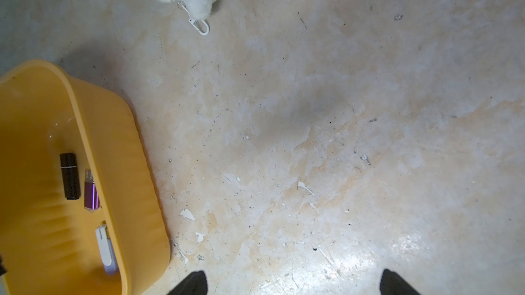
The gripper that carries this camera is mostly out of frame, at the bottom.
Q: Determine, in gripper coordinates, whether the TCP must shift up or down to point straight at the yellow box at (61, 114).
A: Up.
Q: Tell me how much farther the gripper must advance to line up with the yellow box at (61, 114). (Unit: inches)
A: 7.6 inches.
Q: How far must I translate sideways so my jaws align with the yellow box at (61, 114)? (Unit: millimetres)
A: 291 millimetres left.
